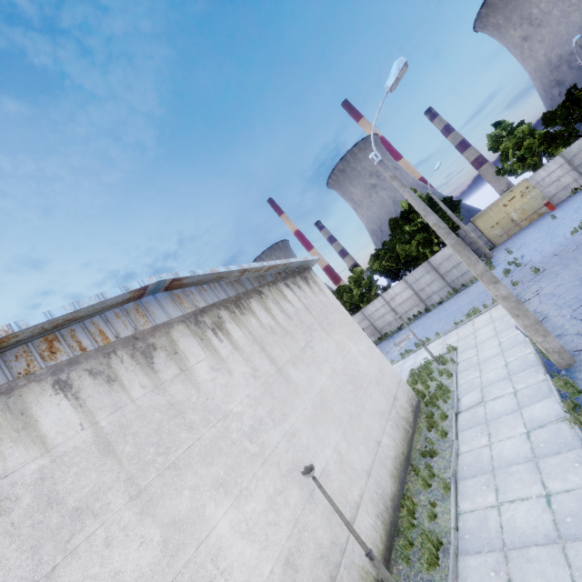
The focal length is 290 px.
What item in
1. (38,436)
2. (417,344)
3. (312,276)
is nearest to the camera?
(38,436)

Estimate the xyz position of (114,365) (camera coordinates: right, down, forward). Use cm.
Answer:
(-357, 149, 587)

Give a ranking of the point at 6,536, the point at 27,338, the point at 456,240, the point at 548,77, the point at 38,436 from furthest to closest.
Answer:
1. the point at 548,77
2. the point at 456,240
3. the point at 27,338
4. the point at 38,436
5. the point at 6,536

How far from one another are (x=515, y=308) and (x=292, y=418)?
7.51 meters

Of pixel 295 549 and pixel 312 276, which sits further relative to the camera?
pixel 312 276

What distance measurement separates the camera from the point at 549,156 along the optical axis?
1300 inches

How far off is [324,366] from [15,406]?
788 cm

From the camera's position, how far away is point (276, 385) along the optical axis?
8.28m

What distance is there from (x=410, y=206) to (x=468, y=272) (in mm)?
12366

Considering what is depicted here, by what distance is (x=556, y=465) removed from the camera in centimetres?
636

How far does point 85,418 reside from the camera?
504cm

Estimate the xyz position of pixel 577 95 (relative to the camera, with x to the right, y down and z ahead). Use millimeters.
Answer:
(26713, -18161, 27094)

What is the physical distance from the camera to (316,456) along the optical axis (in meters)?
7.65

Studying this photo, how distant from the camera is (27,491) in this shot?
4129 millimetres

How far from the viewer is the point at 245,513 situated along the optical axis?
5742 mm

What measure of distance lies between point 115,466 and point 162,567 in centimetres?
171

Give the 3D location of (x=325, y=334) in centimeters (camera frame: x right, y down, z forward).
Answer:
(134, 170, 1146)

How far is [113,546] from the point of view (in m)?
4.33

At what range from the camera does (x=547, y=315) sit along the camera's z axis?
1197cm

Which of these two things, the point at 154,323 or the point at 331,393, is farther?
the point at 331,393

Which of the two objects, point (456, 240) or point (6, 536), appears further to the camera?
point (456, 240)

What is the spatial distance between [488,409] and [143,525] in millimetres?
10030

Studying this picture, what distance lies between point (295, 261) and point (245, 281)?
112 inches
